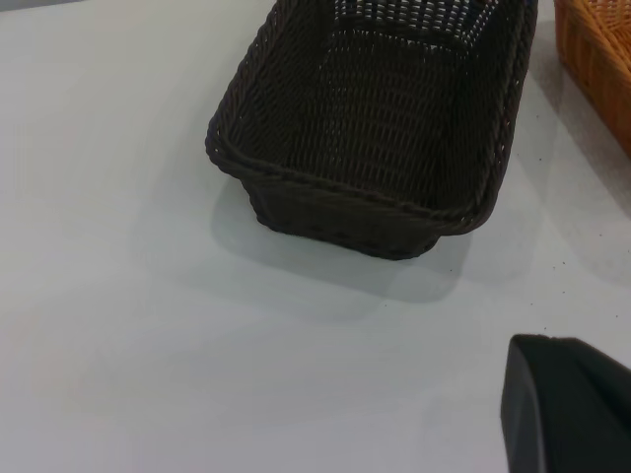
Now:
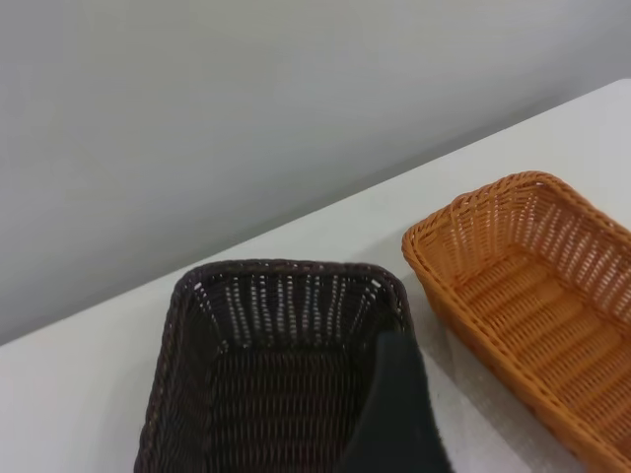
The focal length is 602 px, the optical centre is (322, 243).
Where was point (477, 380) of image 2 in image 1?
[580, 116]
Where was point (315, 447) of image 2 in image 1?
[406, 120]
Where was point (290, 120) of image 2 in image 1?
out of view
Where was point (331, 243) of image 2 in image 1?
out of view
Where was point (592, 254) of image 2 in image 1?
out of view
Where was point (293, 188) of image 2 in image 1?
out of view
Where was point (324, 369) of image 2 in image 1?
[433, 68]
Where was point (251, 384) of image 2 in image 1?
[361, 62]
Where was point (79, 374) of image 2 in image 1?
[211, 22]
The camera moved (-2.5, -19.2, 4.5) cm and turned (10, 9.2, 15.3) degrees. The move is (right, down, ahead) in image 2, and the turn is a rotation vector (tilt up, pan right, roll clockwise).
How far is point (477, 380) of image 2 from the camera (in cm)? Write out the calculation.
Match in image 1: (580, 116)
Lens distortion: small
Corrected for the turn = (580, 116) rotated by (-10, -9.2, -15.3) degrees = (442, 179)
Shift in y = 179 - 380 = -201 px
Pixels from centre = 179 - 243 = -64 px
Depth = (focal length * move down - pixels from centre * move ahead) / shift = (602 * (-19.2) - (-64) * 4.5) / (-201) = (-11558.4 - (-288)) / (-201) = -11270.4 / (-201) = 56.1 cm
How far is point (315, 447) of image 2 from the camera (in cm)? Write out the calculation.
Match in image 1: (406, 120)
Lens distortion: small
Corrected for the turn = (406, 120) rotated by (-10, -9.2, -15.3) degrees = (288, 222)
Shift in y = 222 - 447 = -225 px
Pixels from centre = 222 - 243 = -21 px
Depth = (focal length * move down - pixels from centre * move ahead) / shift = (602 * (-19.2) - (-21) * 4.5) / (-225) = (-11558.4 - (-94.5)) / (-225) = -11463.9 / (-225) = 51.0 cm
